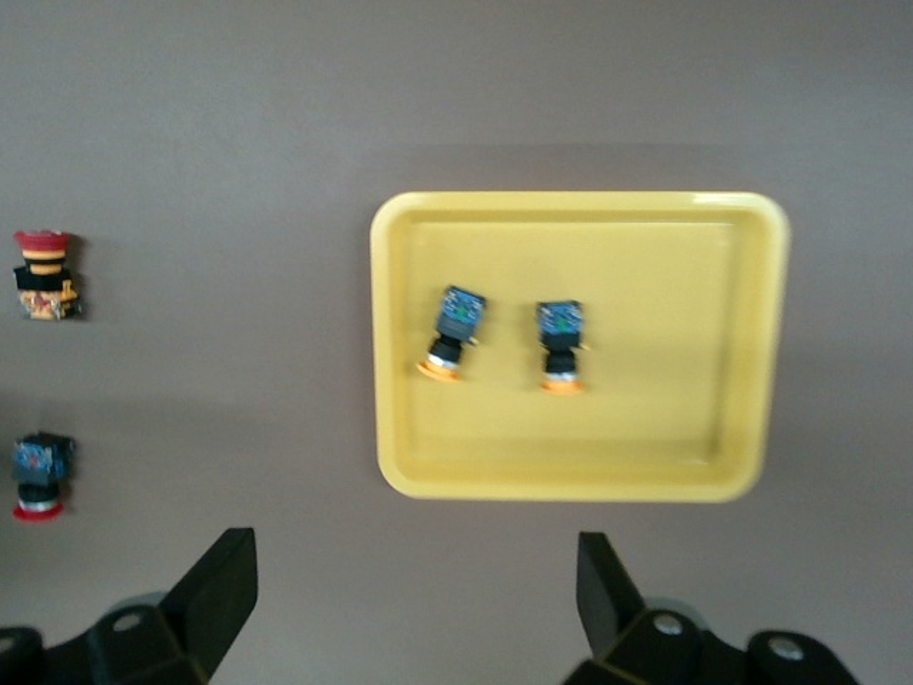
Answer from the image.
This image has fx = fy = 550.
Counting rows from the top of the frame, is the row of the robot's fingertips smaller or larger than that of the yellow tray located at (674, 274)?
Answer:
Larger
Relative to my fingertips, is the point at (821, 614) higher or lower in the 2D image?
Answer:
Lower
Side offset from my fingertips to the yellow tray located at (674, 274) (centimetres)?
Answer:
right by 19.7
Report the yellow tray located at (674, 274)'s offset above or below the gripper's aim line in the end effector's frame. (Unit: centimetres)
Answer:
up by 8.3
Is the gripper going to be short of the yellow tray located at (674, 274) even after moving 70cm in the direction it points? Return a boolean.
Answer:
False
